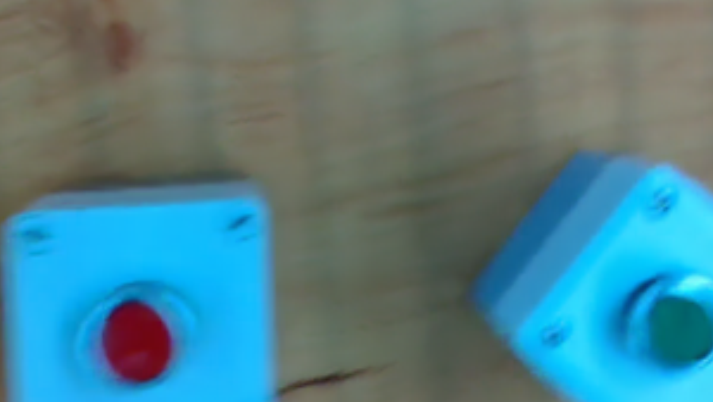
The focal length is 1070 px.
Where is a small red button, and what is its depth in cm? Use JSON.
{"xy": [136, 334], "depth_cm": 30.7}
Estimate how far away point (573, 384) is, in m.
0.348
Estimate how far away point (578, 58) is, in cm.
41.0
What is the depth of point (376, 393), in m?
0.418
